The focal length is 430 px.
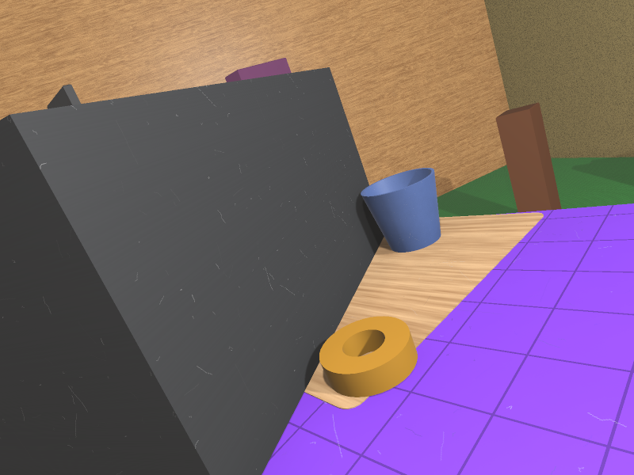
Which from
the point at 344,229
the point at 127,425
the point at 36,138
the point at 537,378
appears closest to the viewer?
the point at 36,138

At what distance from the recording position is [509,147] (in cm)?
216.4

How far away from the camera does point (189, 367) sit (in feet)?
0.715

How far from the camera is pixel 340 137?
49.0 cm

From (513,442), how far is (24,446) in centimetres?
29.3

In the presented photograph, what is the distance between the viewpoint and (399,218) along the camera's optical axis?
46.1 cm

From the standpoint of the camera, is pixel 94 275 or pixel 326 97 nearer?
pixel 94 275

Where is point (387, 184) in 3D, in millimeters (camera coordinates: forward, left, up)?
(523, -87, 66)

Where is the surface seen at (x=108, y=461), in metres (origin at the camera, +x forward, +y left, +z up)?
(0.244, 0.119, -0.129)

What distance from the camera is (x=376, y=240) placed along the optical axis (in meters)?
0.529

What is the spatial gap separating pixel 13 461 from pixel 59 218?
0.707 ft

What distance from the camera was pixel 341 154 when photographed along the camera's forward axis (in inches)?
19.00

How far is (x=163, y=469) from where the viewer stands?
8.97 inches

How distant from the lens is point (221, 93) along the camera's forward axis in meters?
0.295

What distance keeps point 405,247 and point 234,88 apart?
0.261 metres

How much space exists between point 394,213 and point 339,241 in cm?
7.6

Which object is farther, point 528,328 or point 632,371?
point 528,328
